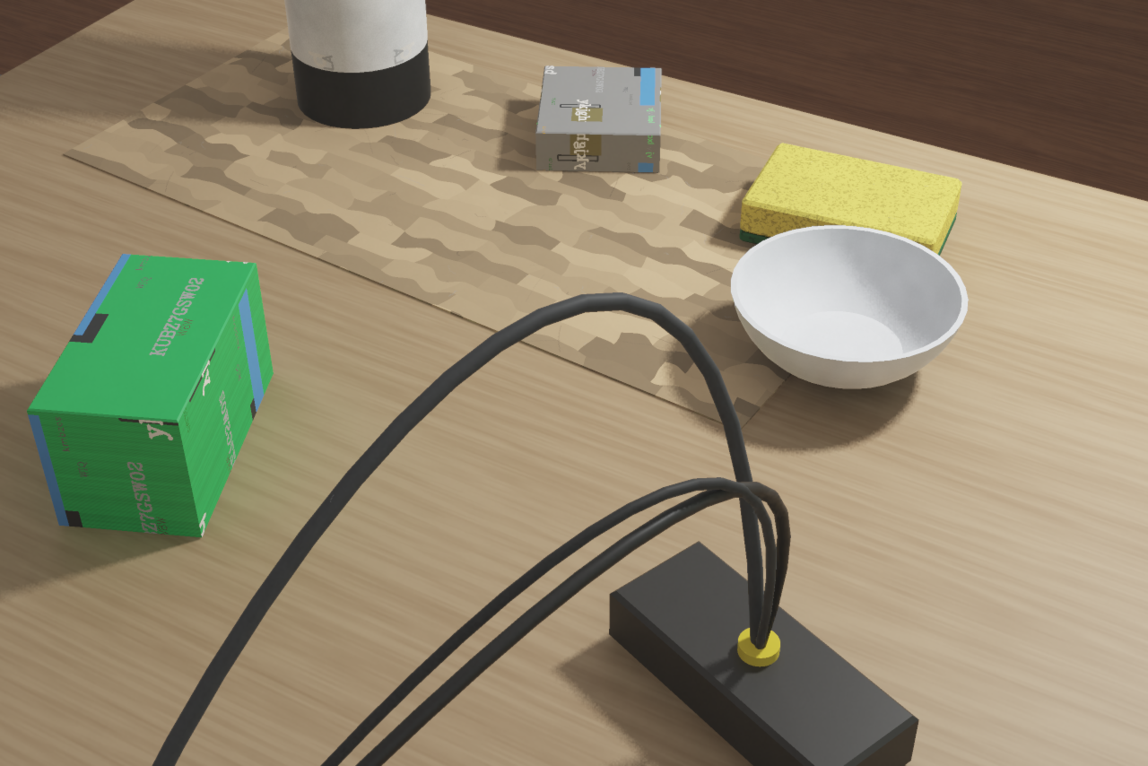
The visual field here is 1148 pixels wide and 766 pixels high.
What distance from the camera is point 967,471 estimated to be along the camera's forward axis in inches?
30.46

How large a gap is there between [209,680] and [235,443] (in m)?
0.309

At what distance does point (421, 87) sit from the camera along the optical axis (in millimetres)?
1041

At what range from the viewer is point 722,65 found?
2.777 metres

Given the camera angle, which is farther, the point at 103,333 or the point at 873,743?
the point at 103,333

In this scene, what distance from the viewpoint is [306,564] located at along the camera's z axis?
727 mm

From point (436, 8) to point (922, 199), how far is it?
2.175 metres

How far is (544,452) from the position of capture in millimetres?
786

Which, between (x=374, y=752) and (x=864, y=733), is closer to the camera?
(x=374, y=752)

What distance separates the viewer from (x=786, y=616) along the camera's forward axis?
26.05 inches

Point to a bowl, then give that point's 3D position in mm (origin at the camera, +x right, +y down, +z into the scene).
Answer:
(847, 304), at (147, -42, 866)

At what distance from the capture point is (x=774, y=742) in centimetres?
61.5

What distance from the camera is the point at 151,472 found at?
0.718 metres

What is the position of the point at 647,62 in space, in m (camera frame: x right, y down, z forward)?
(0.126, -0.554, 2.789)

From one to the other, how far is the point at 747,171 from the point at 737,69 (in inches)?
72.22

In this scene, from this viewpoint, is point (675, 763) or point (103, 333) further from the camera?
point (103, 333)

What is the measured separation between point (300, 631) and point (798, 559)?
0.732 feet

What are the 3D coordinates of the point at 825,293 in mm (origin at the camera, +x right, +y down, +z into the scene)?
(135, -48, 868)
